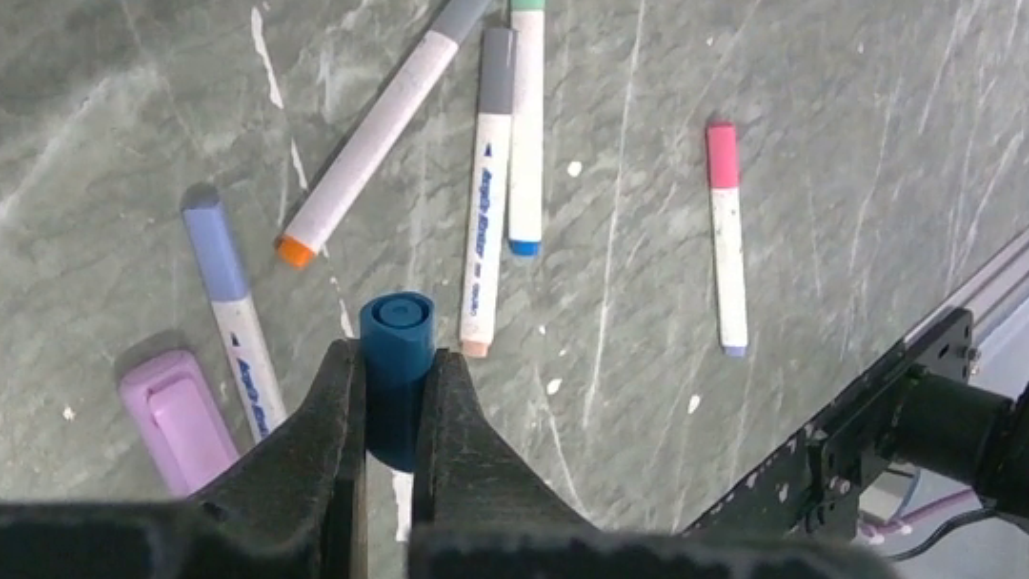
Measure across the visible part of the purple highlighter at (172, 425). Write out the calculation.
Real span ≈ 2.2 cm
Edges: (146, 439), (214, 405)
Apparent span = √((214 - 146)² + (439 - 405)²) = 76 px
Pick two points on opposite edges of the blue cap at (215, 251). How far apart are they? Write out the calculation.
Real span ≈ 3.6 cm
Edges: (194, 187), (231, 299)
Apparent span = √((231 - 194)² + (299 - 187)²) = 118 px
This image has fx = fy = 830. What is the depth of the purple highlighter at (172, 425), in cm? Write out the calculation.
Distance from the camera = focal length × real span / apparent span = 830 × 2.2 / 76 = 24.0 cm
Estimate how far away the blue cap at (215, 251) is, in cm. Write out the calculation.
Distance from the camera = focal length × real span / apparent span = 830 × 3.6 / 118 = 25.3 cm
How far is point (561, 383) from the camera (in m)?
0.363
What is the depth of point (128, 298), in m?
0.242
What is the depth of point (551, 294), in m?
0.346
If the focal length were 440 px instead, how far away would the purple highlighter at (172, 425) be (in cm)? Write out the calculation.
Distance from the camera = focal length × real span / apparent span = 440 × 2.2 / 76 = 12.7 cm
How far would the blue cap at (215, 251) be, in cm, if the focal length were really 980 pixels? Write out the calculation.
Distance from the camera = focal length × real span / apparent span = 980 × 3.6 / 118 = 29.9 cm
